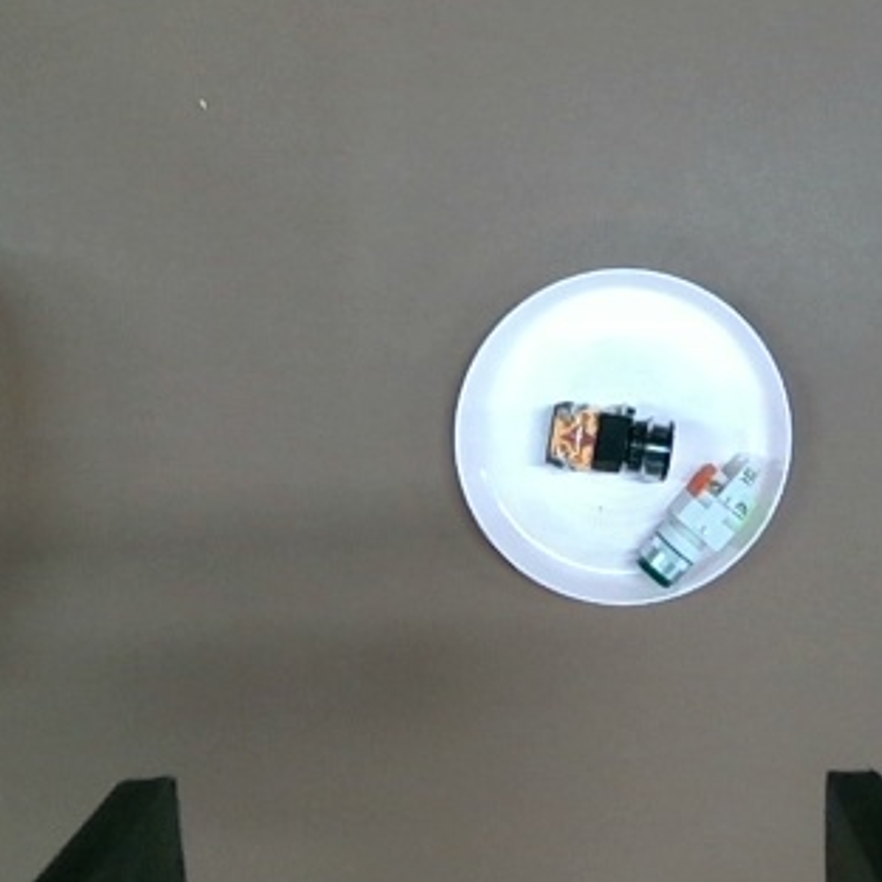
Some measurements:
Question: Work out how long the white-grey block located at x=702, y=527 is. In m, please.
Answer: ~0.083 m

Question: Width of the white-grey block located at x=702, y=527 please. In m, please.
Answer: ~0.038 m

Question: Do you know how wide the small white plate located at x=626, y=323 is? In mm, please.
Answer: ~186 mm

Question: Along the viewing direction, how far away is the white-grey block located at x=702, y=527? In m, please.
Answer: ~0.583 m

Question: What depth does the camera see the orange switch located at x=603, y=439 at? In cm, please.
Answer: ~58.8 cm

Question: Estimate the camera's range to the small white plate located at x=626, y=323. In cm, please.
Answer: ~61.0 cm

